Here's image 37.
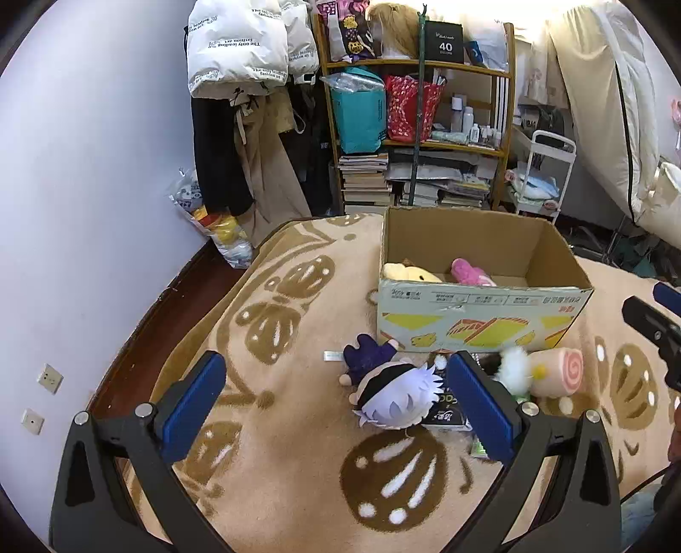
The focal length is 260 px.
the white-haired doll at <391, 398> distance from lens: 20.8 centimeters
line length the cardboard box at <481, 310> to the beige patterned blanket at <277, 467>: 25.3 centimeters
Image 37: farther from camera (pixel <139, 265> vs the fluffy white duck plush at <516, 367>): pixel <139, 265>
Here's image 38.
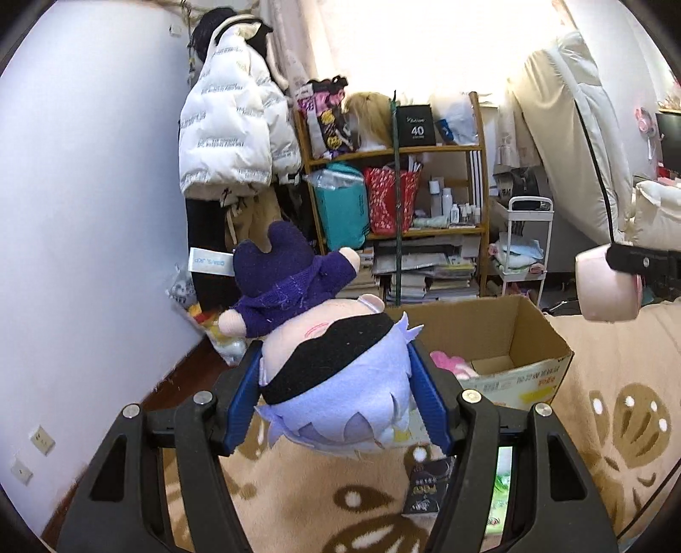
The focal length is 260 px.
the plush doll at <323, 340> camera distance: 9.2 centimeters
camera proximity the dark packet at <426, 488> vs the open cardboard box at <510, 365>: the dark packet
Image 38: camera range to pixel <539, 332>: 25.2 centimeters
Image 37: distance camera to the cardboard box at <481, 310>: 21.9 centimeters
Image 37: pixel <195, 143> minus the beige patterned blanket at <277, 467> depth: 53.8 centimeters
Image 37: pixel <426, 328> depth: 25.1 centimeters
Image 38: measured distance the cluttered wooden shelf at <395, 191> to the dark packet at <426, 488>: 86.5 centimeters
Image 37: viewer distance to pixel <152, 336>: 88.0 centimeters
